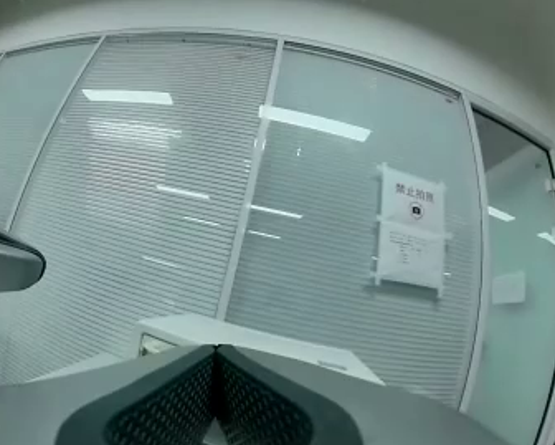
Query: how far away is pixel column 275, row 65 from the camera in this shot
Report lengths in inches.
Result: 43.8 inches
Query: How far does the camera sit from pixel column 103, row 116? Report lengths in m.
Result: 0.939 meters
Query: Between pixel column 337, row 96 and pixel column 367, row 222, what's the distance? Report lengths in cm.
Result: 60.2 centimeters
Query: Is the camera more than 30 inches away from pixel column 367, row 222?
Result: yes
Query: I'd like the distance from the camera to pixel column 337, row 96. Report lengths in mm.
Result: 1120 millimeters
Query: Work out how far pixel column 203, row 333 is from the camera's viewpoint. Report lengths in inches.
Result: 16.1 inches
